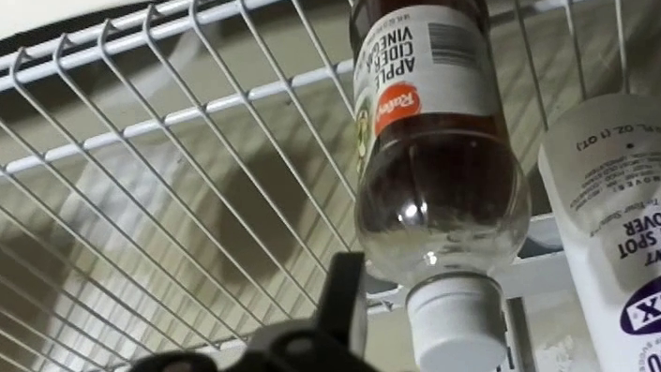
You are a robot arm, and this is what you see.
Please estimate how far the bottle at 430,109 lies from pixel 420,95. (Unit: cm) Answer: 0.8
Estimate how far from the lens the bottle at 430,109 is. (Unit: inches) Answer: 9.4
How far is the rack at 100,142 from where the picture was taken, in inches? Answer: 15.7
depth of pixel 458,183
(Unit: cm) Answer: 22.0
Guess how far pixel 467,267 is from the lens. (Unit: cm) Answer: 21.5
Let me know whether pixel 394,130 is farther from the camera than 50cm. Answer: no
